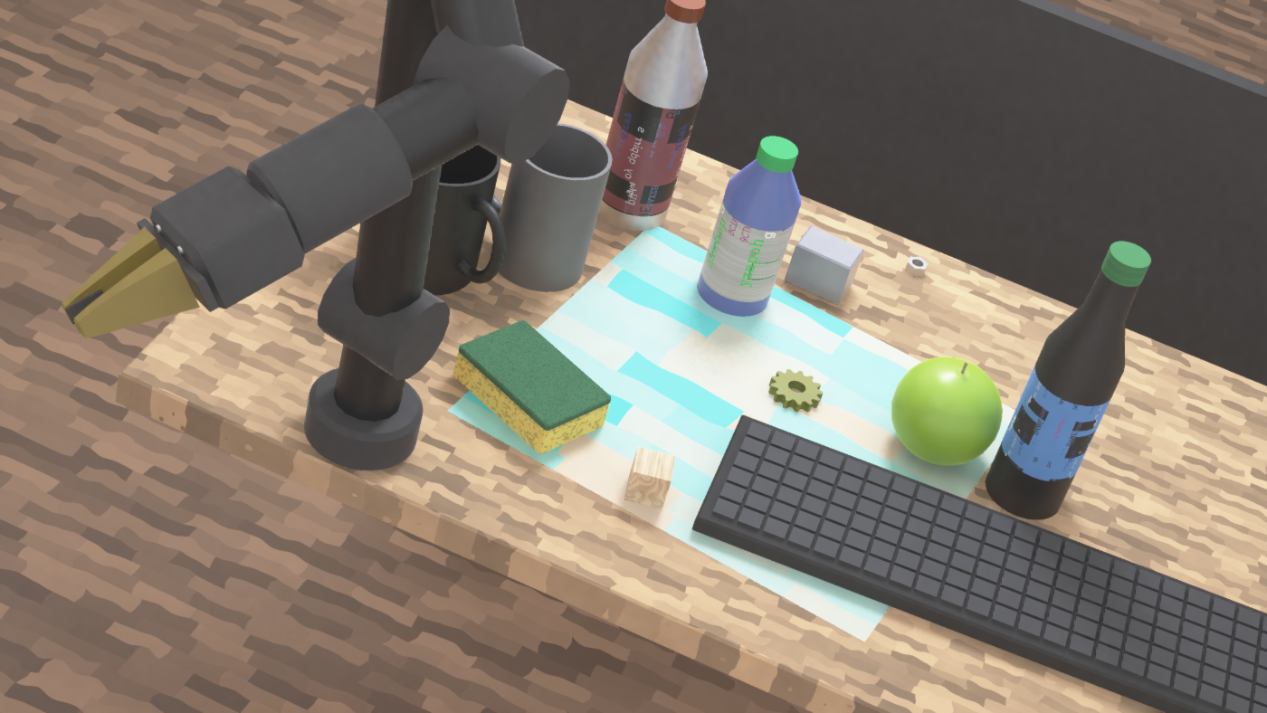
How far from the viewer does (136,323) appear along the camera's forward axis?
125.2cm

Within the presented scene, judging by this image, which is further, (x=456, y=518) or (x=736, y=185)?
(x=736, y=185)

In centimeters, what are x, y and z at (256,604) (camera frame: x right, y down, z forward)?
(-39.6, 26.1, 243.8)

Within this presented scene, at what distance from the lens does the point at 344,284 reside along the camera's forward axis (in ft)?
5.108

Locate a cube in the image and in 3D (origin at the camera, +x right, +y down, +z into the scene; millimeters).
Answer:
(650, 478), at (12, 86, 1640)

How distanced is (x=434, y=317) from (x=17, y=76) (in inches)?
66.17

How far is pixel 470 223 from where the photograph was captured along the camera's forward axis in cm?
175.5

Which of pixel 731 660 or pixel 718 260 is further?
pixel 718 260

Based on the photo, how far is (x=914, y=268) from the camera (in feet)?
6.390

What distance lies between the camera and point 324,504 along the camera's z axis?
257.6cm

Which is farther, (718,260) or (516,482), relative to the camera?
(718,260)

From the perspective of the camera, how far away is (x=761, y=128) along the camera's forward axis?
2.224 meters

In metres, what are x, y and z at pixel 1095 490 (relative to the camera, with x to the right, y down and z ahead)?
(0.356, 0.104, 1.786)

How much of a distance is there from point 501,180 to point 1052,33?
1.709ft

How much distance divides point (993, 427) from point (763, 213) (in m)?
0.242

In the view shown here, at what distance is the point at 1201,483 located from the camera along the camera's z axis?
1823mm

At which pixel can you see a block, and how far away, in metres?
[824,265], 1.880 metres

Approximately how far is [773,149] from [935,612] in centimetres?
38.9

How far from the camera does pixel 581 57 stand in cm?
225.3
